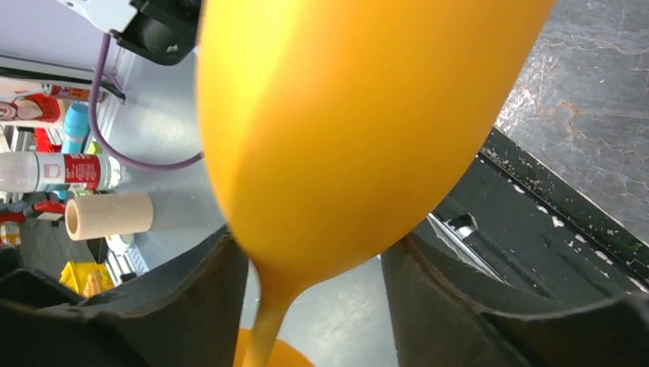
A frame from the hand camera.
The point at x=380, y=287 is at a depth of 367 millimeters.
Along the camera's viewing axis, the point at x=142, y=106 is 647 millimeters out.
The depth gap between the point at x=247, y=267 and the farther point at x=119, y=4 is 186 millimeters.
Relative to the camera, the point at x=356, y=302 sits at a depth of 384 millimeters.
